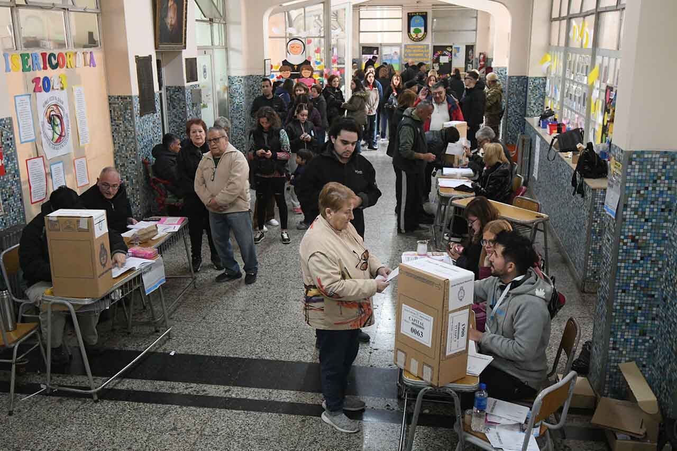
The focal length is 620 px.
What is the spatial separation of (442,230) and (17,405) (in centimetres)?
443

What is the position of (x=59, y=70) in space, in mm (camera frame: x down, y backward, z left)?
(-1544, -6160, 2770)

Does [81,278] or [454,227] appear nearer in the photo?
[81,278]

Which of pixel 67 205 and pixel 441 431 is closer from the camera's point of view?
pixel 441 431

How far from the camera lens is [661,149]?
371cm

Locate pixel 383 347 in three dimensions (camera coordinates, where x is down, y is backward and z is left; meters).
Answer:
(1.00, -5.09, -0.37)

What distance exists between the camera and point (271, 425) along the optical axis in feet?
13.4

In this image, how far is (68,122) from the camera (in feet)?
20.7

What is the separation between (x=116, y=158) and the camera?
7.39 metres

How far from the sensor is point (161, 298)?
208 inches

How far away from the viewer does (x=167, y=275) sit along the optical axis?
6684 millimetres

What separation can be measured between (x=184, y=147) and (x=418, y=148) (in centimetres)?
280

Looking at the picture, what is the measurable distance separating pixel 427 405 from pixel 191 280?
3225 mm

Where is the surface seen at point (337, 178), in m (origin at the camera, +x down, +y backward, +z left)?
(-0.37, -4.92, 0.01)

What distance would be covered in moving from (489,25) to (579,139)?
1714 cm

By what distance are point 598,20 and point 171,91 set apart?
5.87m

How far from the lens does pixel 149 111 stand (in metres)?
7.71

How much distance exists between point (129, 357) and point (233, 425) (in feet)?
4.47

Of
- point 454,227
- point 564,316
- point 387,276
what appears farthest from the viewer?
point 454,227

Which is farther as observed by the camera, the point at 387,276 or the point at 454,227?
the point at 454,227

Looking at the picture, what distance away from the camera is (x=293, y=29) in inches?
554

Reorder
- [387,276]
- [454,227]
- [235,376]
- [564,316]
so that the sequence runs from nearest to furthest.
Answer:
[387,276] → [235,376] → [564,316] → [454,227]

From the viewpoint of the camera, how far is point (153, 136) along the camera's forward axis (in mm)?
7906
